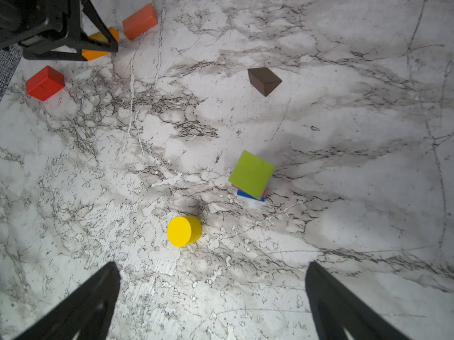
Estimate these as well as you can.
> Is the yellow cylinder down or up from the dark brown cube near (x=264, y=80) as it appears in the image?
down
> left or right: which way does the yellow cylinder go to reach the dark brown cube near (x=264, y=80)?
right
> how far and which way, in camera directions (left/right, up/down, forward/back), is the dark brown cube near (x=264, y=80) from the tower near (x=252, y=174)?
2.5 cm to the right, 9.8 cm up, 5.5 cm forward
